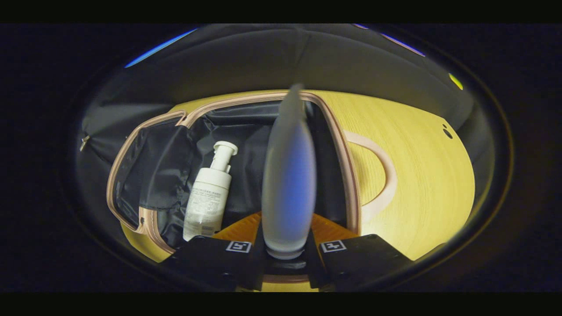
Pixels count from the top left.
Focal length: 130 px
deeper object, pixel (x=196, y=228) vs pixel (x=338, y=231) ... Pixel (x=196, y=228)
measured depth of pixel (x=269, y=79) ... 0.284 m
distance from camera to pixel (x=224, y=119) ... 0.210 m
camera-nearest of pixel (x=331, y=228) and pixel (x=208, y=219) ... Pixel (x=331, y=228)
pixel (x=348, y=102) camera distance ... 0.268 m
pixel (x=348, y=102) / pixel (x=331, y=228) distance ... 0.334 m
